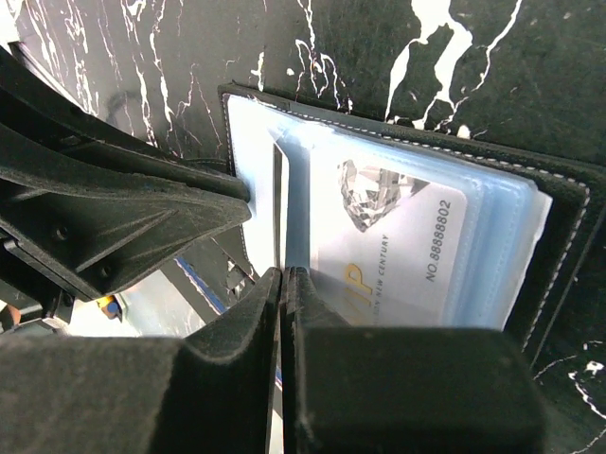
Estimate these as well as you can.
Input: Where is the card holder seen at (x=575, y=184) left-right relative to the gripper fingers, and how far? Use a full sentence.
Output: Laterally, the card holder seen at (x=575, y=184) lies away from the gripper tips by 72 mm right.
Input: Where is the white card seen at (x=385, y=226) left-right relative to the gripper fingers, and how far? Use a full sentence.
Output: Measured left/right from the fingertips, the white card seen at (x=385, y=226) sits 34 mm right.
